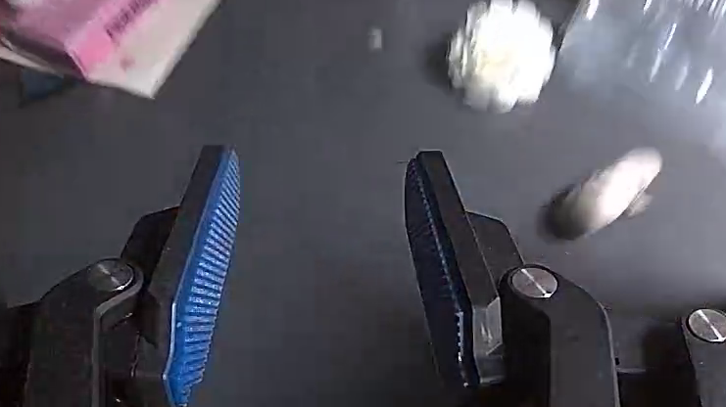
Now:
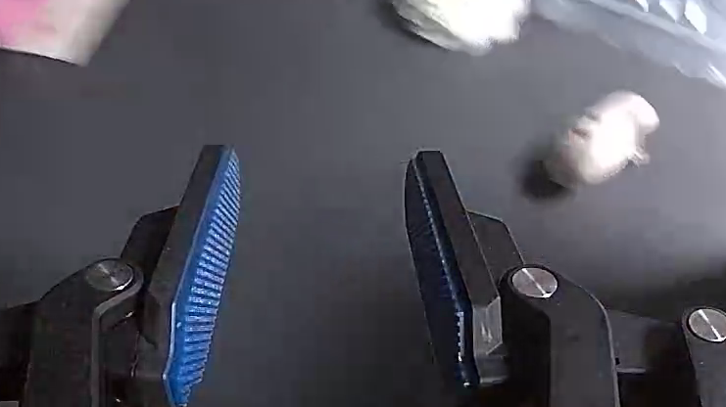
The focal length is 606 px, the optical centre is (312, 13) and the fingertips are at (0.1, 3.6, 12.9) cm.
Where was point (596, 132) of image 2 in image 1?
[611, 179]
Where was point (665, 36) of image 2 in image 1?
[678, 104]
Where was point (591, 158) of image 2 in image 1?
[602, 206]
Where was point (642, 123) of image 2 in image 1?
[650, 171]
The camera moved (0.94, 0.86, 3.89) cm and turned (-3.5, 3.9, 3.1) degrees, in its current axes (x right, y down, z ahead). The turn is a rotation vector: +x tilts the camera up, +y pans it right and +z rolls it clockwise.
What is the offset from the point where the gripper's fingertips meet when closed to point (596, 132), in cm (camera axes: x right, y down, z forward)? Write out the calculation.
Match in image 1: (611, 179)
Lens distortion: too large to triangulate
Depth ≈ 20.2 cm
Right of the camera ≈ 10.4 cm
Down from the camera ≈ 4.4 cm
From the fingertips = (right, down, depth) − fingertips = (10.4, 4.4, 20.2) − (0.1, 3.6, 12.9) = (10.3, 0.8, 7.3) cm
Between the fingers? no
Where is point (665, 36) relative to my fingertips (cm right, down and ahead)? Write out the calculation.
Match in image 1: (678, 104)
Lens distortion: too large to triangulate
Depth ≈ 24.8 cm
Right of the camera ≈ 16.5 cm
Down from the camera ≈ 1.1 cm
From the fingertips = (right, down, depth) − fingertips = (16.5, 1.1, 24.8) − (0.1, 3.6, 12.9) = (16.4, -2.5, 11.9) cm
Between the fingers? no
